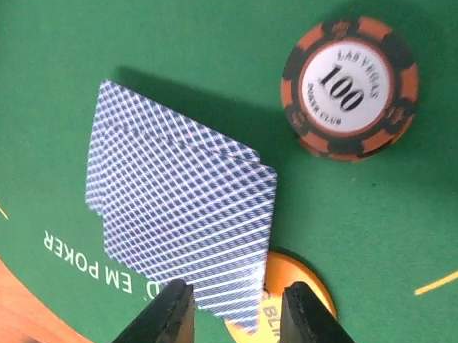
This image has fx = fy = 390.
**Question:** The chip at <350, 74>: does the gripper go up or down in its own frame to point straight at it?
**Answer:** up

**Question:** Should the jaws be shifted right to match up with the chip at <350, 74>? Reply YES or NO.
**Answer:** YES

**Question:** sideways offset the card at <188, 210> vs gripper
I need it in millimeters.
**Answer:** left: 20 mm

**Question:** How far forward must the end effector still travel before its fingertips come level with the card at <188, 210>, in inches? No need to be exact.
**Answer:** 2 in

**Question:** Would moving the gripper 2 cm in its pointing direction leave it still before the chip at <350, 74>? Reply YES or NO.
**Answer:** YES

